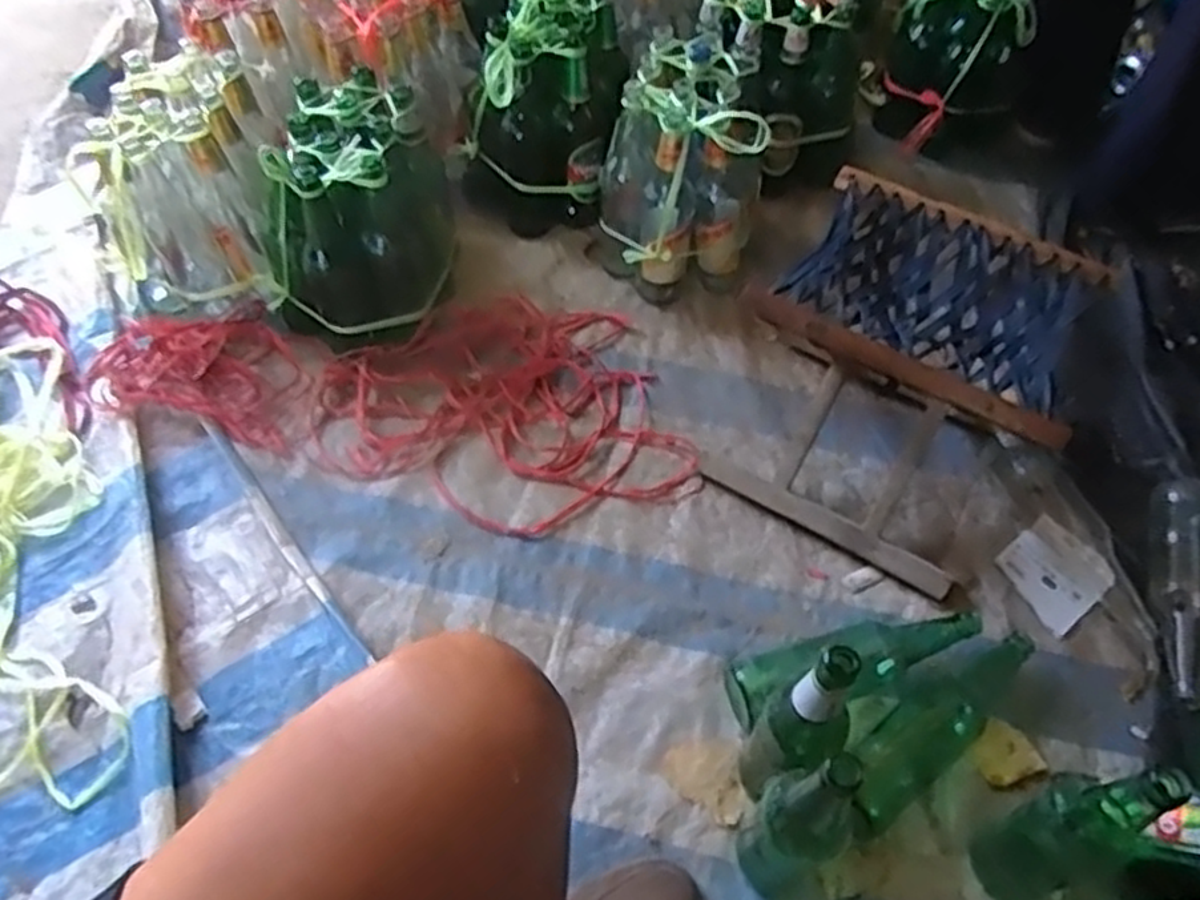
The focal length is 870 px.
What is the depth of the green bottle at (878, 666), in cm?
87.8
